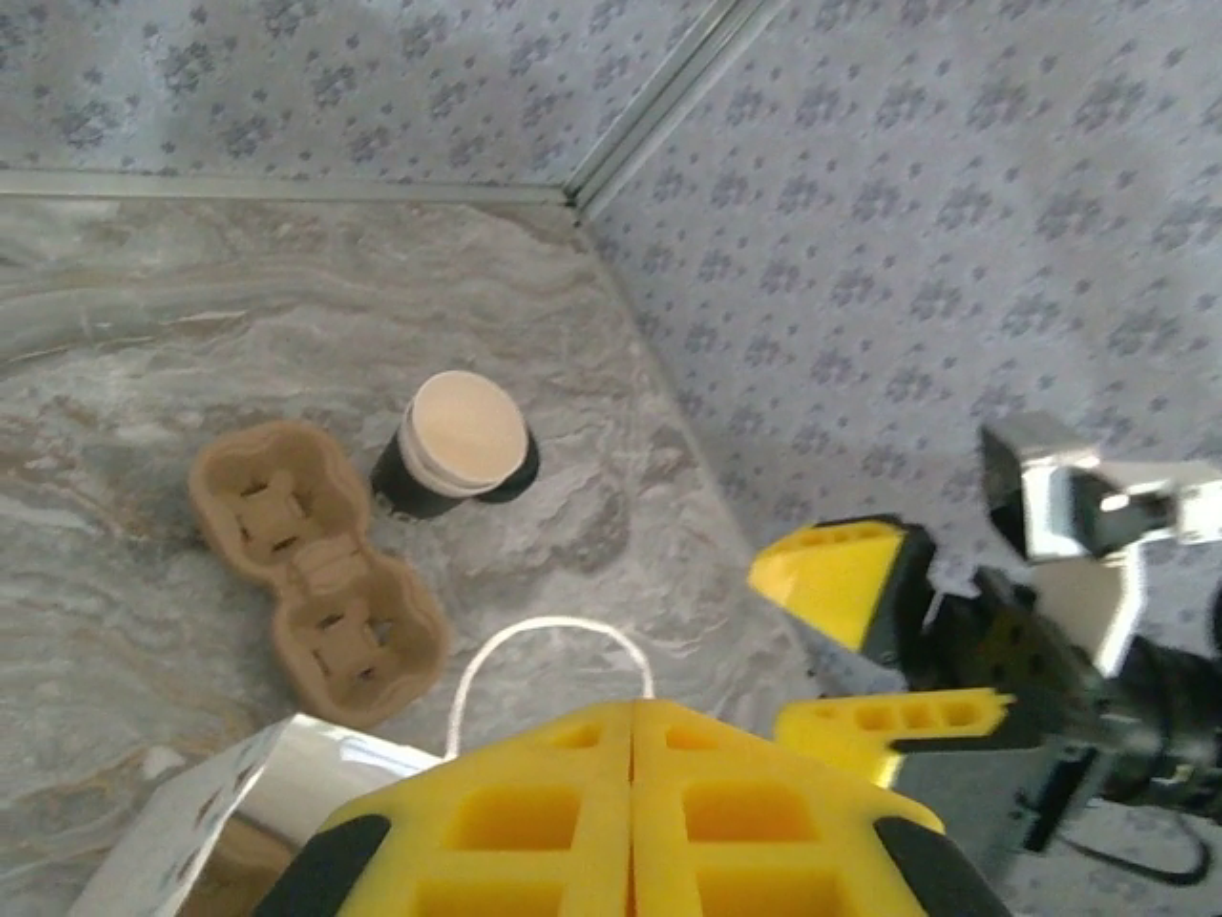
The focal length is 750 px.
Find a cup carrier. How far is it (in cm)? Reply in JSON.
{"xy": [316, 602], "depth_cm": 50.0}
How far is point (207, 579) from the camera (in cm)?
50.5
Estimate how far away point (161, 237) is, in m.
0.59
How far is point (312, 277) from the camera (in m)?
0.66
